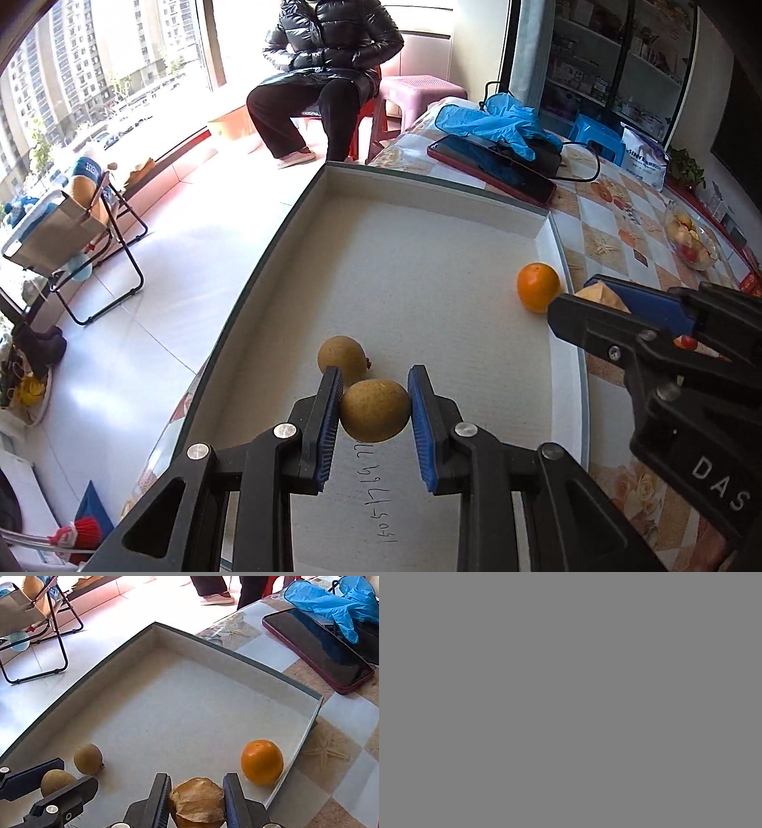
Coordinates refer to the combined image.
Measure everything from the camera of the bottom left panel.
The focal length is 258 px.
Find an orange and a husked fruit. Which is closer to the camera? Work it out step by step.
Orange: pixel (262, 762), depth ~ 18.4 cm
Husked fruit: pixel (198, 806), depth ~ 10.9 cm
Comparison: 10.9 < 18.4
Closer to the camera: husked fruit
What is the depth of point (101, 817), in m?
0.19
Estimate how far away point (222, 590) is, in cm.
141.1
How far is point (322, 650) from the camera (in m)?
0.29
